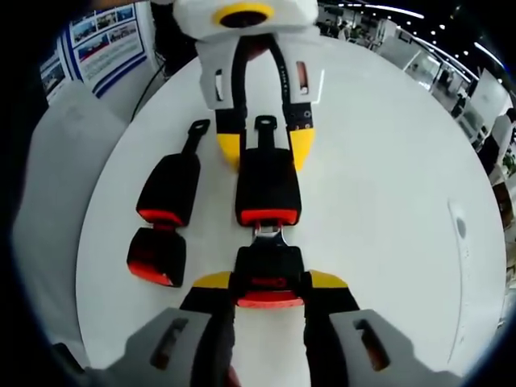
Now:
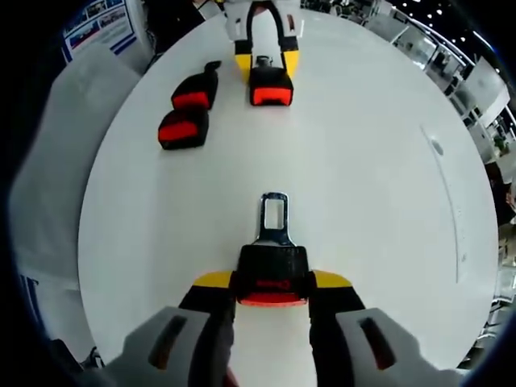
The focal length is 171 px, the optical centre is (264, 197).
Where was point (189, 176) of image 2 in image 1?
hidden
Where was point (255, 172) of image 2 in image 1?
[242, 329]
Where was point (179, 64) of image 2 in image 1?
[165, 117]
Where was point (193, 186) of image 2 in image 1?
hidden
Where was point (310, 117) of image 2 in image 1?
[319, 244]
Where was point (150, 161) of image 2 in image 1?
[129, 279]
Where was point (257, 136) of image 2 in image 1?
hidden
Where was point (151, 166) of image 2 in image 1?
[131, 286]
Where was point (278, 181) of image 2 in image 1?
[267, 340]
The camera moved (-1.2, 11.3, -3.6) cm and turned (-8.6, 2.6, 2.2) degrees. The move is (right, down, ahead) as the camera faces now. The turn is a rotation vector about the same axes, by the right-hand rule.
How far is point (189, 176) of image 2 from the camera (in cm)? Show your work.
Same point in image 1: hidden, so can't triangulate
Estimated depth ≈ 15.5 cm
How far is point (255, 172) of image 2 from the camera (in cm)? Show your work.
Same point in image 1: (242, 329)
Lens distortion: too large to triangulate
Estimated depth ≈ 15.6 cm
